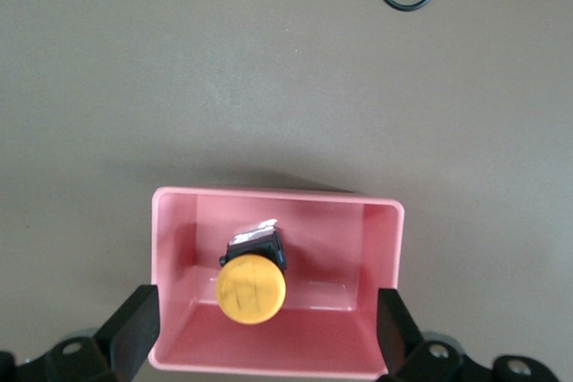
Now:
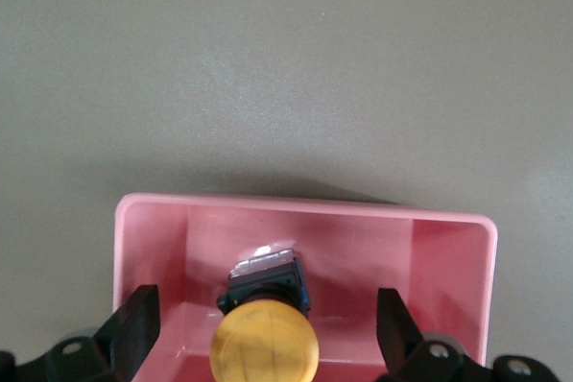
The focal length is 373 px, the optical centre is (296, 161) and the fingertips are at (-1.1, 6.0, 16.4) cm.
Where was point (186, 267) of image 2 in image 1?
[197, 239]
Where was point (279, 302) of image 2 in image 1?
[260, 257]
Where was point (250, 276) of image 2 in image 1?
[242, 244]
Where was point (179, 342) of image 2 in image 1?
[191, 294]
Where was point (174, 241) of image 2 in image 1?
[188, 219]
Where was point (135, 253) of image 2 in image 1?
[164, 229]
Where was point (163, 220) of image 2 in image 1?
[181, 204]
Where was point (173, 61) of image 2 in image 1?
[183, 87]
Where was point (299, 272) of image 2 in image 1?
[278, 241]
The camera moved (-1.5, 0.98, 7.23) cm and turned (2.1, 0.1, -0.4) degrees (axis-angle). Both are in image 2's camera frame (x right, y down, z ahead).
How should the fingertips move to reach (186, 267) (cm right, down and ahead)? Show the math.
Match in image 1: (197, 239)
Lens distortion: small
Corrected for the turn = (197, 239) rotated by (-2.1, -0.1, 0.4) degrees = (195, 253)
Disparity in y = 253 − 267 = -14 px
Pixels from centre = 253 − 161 = 92 px
Depth = (focal length × move down − pixels from centre × move ahead) / disparity = (373 × 0.98 − 92 × 7.23) / (-14) = (365.54 − 665.16) / (-14) = -299.62 / (-14) = 21.4 cm
Right of the camera = (x − centre x) × depth / focal length = (186 − 296) × 21.4 / 373 = -6.3 cm
Down from the camera = (y − centre y) × depth / focal length = (267 − 161) × 21.4 / 373 = 6.1 cm
Offset = (right, down, depth) − fingertips = (-6.3, 6.1, 21.4) − (-1.1, 6.0, 16.4) = (-5.2, 0.1, 5.0) cm
Is that point where the fingertips would close? no
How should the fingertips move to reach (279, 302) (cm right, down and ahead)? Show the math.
Match in image 1: (260, 257)
Lens distortion: small
Corrected for the turn = (260, 257) rotated by (-2.1, -0.1, 0.4) degrees = (258, 271)
Disparity in y = 271 − 302 = -31 px
Pixels from centre = 271 − 161 = 110 px
Depth = (focal length × move down − pixels from centre × move ahead) / disparity = (373 × 0.98 − 110 × 7.23) / (-31) = (365.54 − 795.3) / (-31) = -429.76 / (-31) = 13.9 cm
Right of the camera = (x − centre x) × depth / focal length = (279 − 296) × 13.9 / 373 = -0.6 cm
Down from the camera = (y − centre y) × depth / focal length = (302 − 161) × 13.9 / 373 = 5.3 cm
Offset = (right, down, depth) − fingertips = (-0.6, 5.3, 13.9) − (-1.1, 6.0, 16.4) = (0.5, -0.7, -2.5) cm
Is that point where the fingertips would close? maybe
